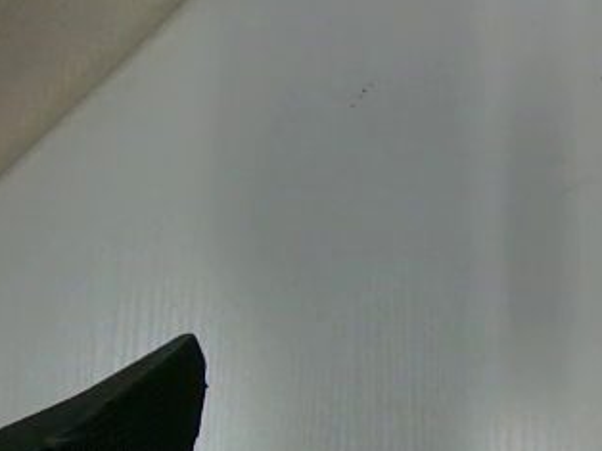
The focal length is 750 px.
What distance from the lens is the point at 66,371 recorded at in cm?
33.8

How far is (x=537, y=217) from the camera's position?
30.7 centimetres

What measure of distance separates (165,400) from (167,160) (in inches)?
8.67

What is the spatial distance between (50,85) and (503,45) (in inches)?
7.86

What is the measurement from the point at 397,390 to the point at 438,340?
0.027 metres

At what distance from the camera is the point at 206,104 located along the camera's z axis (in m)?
0.338

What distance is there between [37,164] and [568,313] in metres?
0.239

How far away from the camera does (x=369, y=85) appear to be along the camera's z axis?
0.325 meters

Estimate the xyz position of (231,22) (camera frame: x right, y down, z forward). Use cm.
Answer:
(-2.9, -8.9, 33.9)

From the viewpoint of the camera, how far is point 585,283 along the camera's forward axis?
30.1cm

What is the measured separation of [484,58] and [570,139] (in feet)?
0.168

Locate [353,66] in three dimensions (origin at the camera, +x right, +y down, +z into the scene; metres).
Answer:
(0.024, -0.069, 0.327)

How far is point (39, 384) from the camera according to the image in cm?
34.0

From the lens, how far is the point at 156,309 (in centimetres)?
33.4

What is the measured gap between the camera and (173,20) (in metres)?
0.344

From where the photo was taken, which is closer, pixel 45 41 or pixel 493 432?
pixel 493 432

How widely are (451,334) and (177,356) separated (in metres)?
0.195

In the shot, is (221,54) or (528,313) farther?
(221,54)

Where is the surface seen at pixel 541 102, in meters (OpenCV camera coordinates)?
(0.103, -0.053, 0.311)

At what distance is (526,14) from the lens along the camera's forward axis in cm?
31.6
